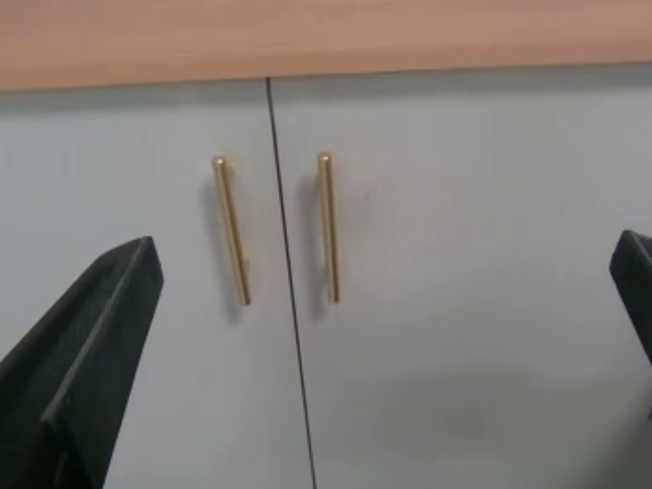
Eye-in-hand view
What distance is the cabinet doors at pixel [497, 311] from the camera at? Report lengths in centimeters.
58.2cm.
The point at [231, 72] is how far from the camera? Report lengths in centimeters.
43.3cm.
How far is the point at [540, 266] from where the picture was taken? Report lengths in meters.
0.551m.
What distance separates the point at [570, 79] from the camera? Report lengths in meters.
0.446m.
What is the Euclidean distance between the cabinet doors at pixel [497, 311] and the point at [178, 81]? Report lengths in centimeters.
35.0cm.
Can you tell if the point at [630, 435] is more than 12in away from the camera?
Yes.
